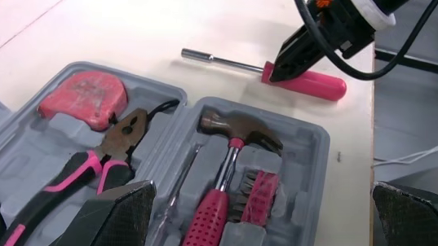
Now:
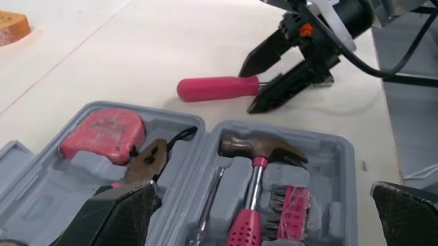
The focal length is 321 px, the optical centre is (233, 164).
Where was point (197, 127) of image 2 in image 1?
[179, 100]
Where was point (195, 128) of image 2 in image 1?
[177, 101]
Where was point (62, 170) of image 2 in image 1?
[39, 131]
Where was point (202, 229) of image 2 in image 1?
[171, 204]
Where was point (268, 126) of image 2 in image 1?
[250, 107]
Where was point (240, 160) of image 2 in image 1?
[217, 139]
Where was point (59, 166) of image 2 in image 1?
[36, 126]
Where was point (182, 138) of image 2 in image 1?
[163, 109]
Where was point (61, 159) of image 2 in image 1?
[39, 119]
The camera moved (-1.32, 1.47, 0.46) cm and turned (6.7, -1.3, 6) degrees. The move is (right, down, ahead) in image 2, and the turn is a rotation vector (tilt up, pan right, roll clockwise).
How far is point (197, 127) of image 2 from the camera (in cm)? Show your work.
Match in image 1: (179, 100)
Lens distortion: small
With the camera's turn undone = (179, 100) rotated by (-6.7, 1.3, -6) degrees = (183, 144)
Shift in y = 144 − 127 = 17 px
Pixels from centre = 144 − 164 = -20 px
Depth = (focal length × move down − pixels from centre × move ahead) / shift = (321 × 1.47 − (-20) × 0.46) / 17 = (471.87 − (-9.2)) / 17 = 481.07 / 17 = 28.3 cm
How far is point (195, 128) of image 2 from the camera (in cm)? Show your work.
Match in image 1: (177, 101)
Lens distortion: small
With the camera's turn undone = (177, 101) rotated by (-6.7, 1.3, -6) degrees = (181, 145)
Shift in y = 145 − 128 = 17 px
Pixels from centre = 145 − 164 = -19 px
Depth = (focal length × move down − pixels from centre × move ahead) / shift = (321 × 1.47 − (-19) × 0.46) / 17 = (471.87 − (-8.74)) / 17 = 480.61 / 17 = 28.3 cm
